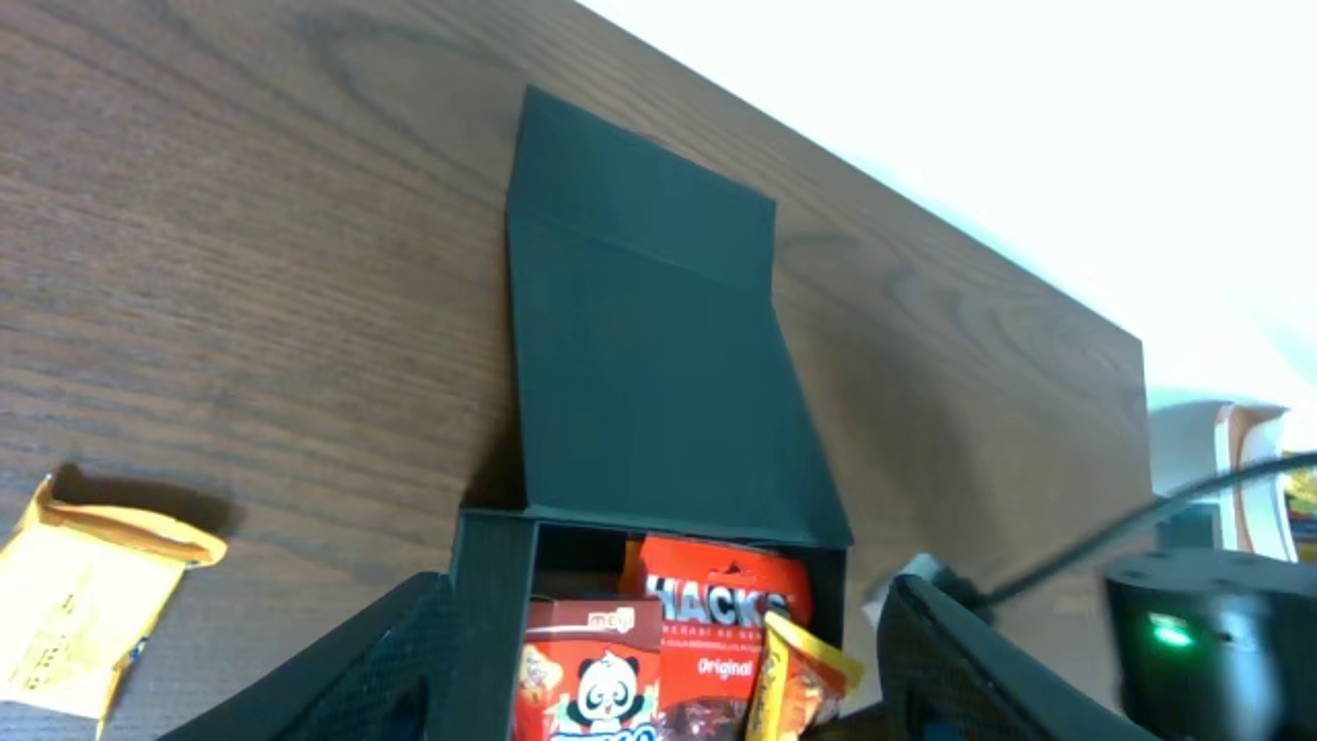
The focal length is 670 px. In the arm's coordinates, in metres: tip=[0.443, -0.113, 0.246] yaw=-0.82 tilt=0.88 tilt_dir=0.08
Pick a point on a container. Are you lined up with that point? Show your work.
Container: pixel (494, 597)
Spot straight below the gripper: (316, 534)
Error right in the picture ≈ 0.062 m
Error up in the picture ≈ -0.025 m
Picture right, in the arm's axes = (cos(yaw), sin(yaw)) = (cos(-0.82), sin(-0.82)) = (0.682, -0.731)
Picture up, in the arm's axes = (-sin(yaw), cos(yaw)) = (0.731, 0.682)
Move = error right · picture right + error up · picture up = 0.062 · (0.682, -0.731) + (-0.025) · (0.731, 0.682) = (0.024, -0.062) m
Target = tip + move = (0.443, -0.113) + (0.024, -0.062) = (0.467, -0.175) m
Length of the move = √(0.024² + (-0.062)²) = 0.066 m
Lined up (within 0.02 m)? 0.066 ≥ 0.02, so no
